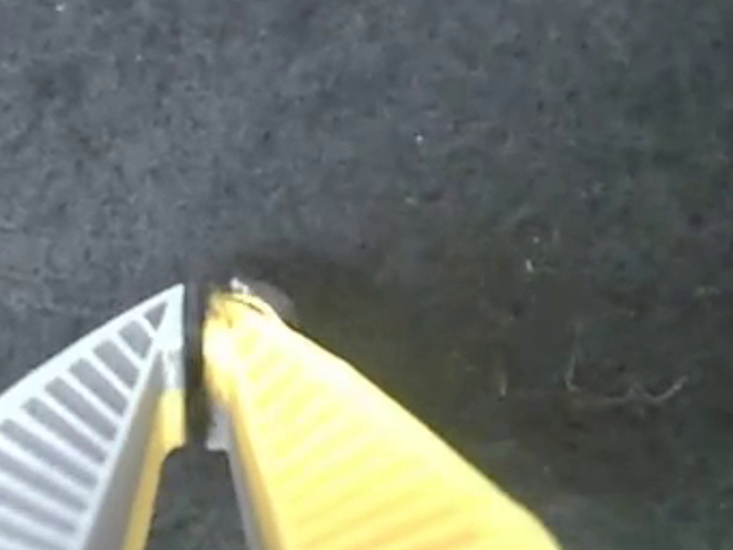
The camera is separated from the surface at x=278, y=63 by 0.120 m.
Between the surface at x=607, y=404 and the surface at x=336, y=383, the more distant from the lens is the surface at x=607, y=404.
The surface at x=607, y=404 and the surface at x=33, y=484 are 0.077 m apart.
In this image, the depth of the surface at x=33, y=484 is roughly 0.091 m.
